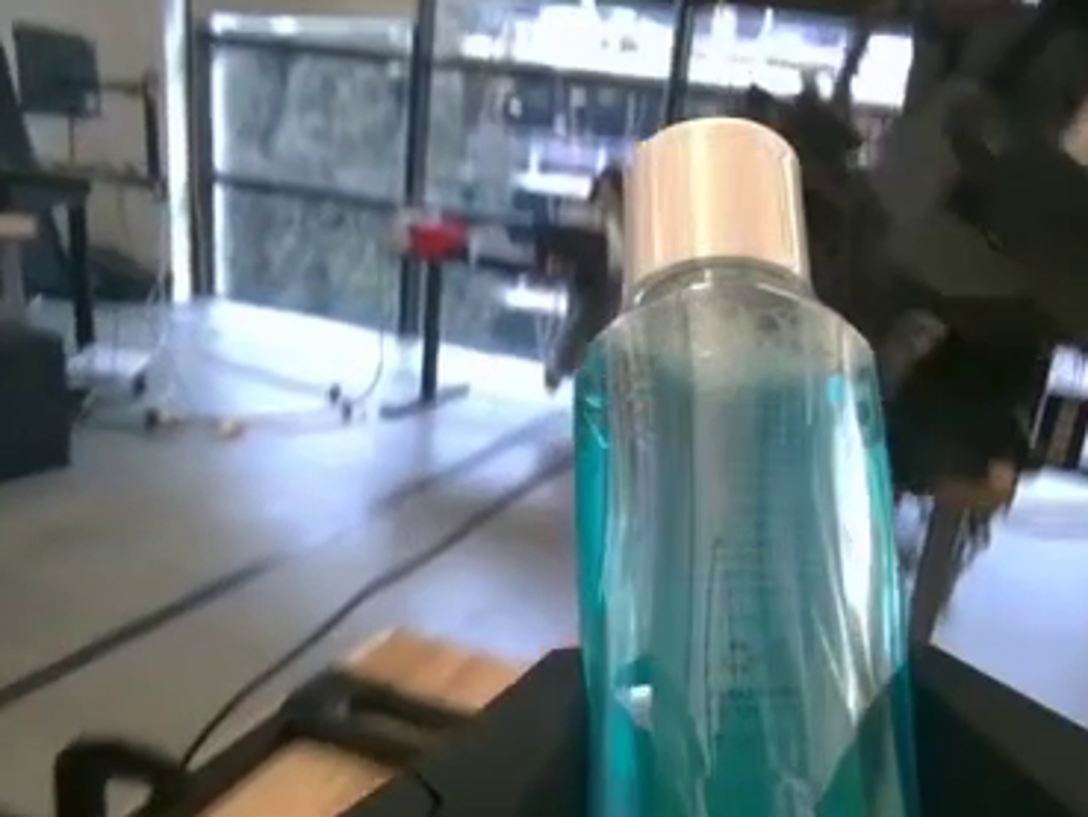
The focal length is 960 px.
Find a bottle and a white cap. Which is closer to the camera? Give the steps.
Bottle: pixel (753, 806), depth: about 8.8 cm
White cap: pixel (712, 184), depth: about 11.1 cm
Comparison: 8.8 < 11.1
Answer: bottle
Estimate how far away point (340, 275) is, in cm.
509.4
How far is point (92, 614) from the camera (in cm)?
256.1
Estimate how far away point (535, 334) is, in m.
4.962
